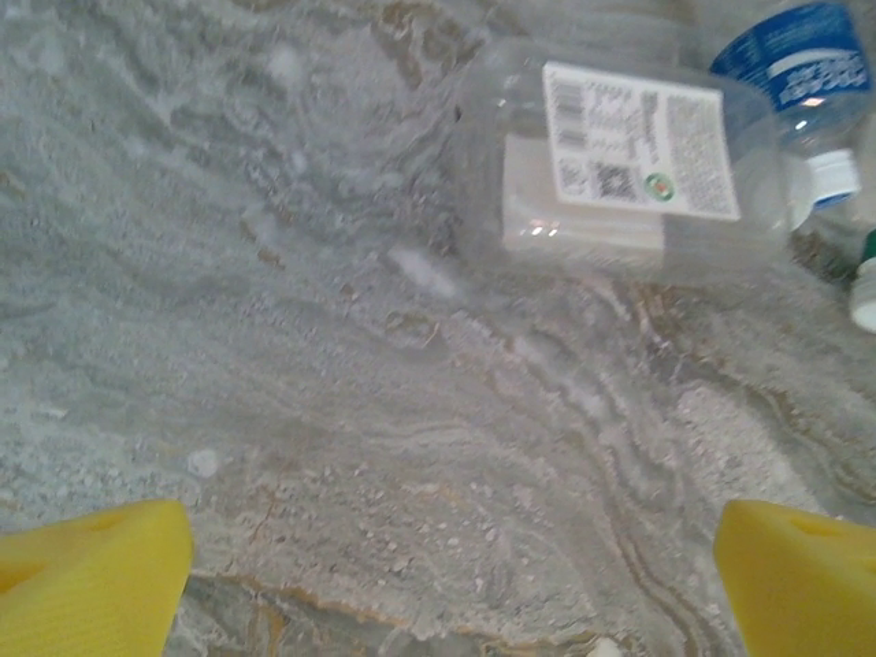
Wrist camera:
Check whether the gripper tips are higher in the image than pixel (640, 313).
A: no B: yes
A
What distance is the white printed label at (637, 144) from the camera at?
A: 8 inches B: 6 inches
A
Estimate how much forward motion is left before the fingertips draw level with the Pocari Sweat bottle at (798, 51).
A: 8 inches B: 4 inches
A
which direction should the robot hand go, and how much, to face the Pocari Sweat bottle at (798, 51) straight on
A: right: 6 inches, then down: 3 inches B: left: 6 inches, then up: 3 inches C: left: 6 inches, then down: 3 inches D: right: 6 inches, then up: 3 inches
D
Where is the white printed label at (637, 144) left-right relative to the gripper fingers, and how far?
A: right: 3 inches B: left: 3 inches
A
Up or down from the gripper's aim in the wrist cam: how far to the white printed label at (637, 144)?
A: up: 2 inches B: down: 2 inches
A
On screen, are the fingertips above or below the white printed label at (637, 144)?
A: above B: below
B
